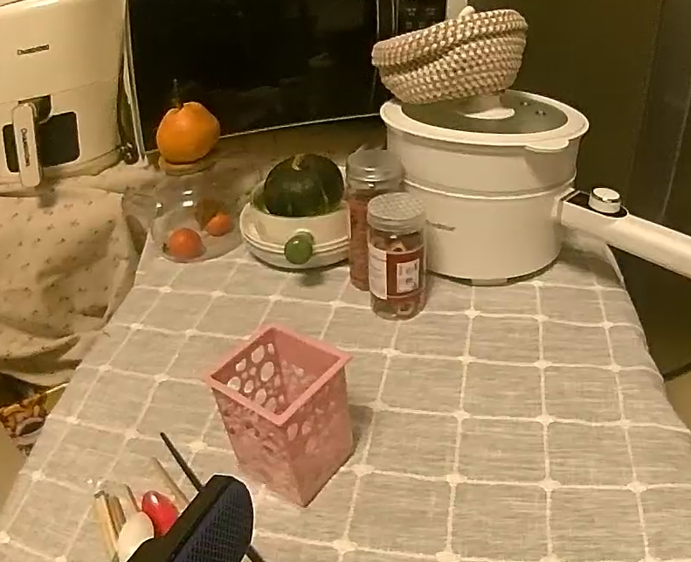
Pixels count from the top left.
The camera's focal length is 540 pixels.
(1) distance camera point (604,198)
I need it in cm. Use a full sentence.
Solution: From the lens, point (604,198) is about 49.7 cm away.
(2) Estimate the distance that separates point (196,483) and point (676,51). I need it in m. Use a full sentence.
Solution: The estimated distance from point (676,51) to point (196,483) is 0.674 m.
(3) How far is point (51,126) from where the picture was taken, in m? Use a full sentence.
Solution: Point (51,126) sits 0.678 m from the camera.
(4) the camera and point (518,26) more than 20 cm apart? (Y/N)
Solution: Y.
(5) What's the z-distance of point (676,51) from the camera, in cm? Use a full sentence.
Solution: In this image, the depth of point (676,51) is roughly 51.0 cm.
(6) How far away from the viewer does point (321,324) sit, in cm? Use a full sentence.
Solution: The z-distance from the camera to point (321,324) is 55.1 cm.
